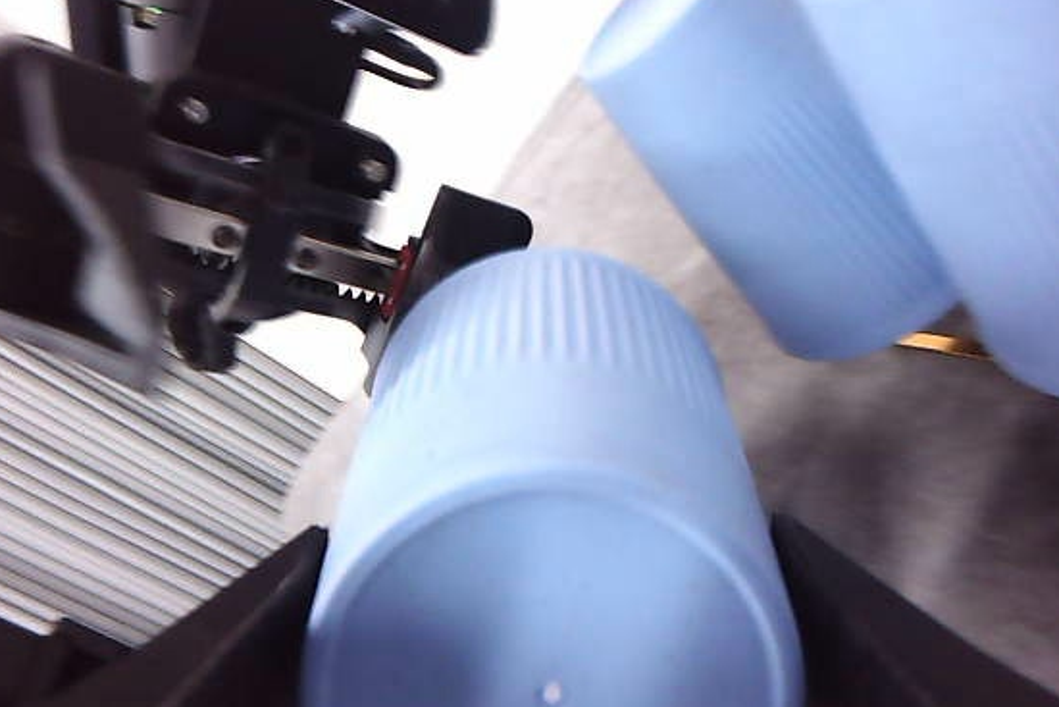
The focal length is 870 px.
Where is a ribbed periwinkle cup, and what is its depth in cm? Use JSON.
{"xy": [551, 625], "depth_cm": 9.2}
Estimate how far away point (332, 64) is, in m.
0.216
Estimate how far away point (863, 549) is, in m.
0.264
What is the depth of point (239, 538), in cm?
107.3
